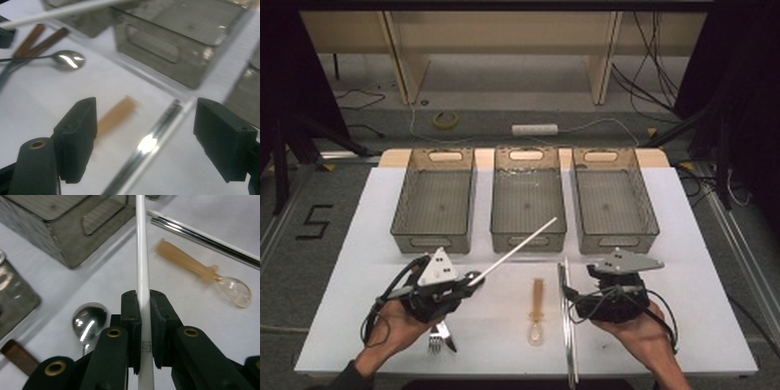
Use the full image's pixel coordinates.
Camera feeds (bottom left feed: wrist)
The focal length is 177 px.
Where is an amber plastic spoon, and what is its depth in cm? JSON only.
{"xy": [202, 270], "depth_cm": 20.8}
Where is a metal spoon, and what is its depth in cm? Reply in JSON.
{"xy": [89, 320], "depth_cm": 18.9}
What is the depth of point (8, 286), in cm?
15.9
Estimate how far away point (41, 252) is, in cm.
25.0
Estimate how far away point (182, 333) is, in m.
0.068
